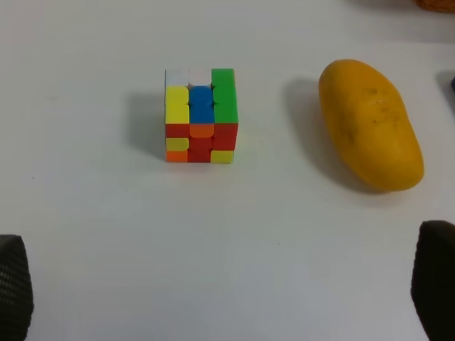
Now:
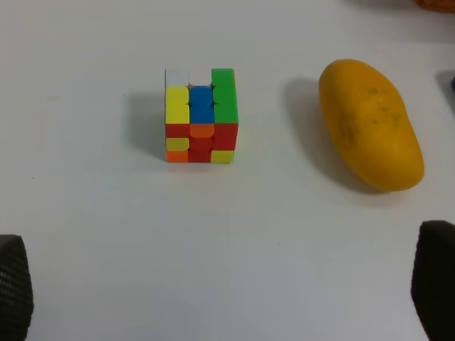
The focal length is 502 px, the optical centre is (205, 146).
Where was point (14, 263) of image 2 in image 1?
on the gripper
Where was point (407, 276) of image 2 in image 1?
on the gripper
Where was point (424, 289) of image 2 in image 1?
on the gripper
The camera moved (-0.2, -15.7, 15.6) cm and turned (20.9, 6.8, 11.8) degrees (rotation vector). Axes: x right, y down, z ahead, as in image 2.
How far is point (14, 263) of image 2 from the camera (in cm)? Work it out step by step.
Same point in image 1: it moves with the camera, so can't triangulate
Depth ~ 10.4 cm
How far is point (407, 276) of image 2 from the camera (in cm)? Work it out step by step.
Same point in image 1: it moves with the camera, so can't triangulate
Depth ~ 11.3 cm
